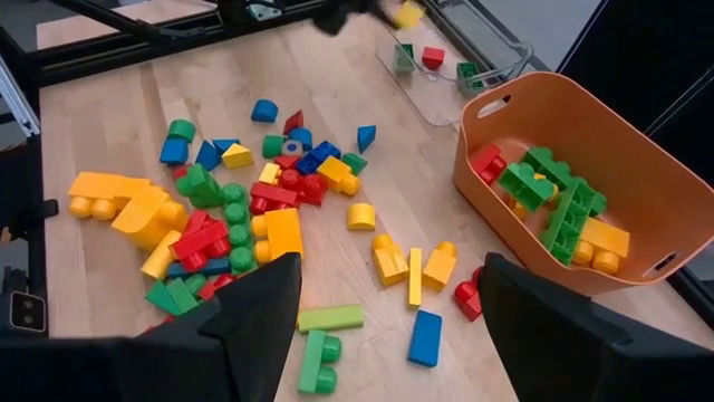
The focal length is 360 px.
| the surface at (37, 137) to the surface at (404, 21) straight line | 23.4 inches |
| the surface at (330, 66) to the surface at (344, 166) straight line | 9.9 inches |
| the surface at (528, 350) to the surface at (299, 346) straight line | 14.9 inches |
| the surface at (404, 21) distance from lens | 19.2 inches |
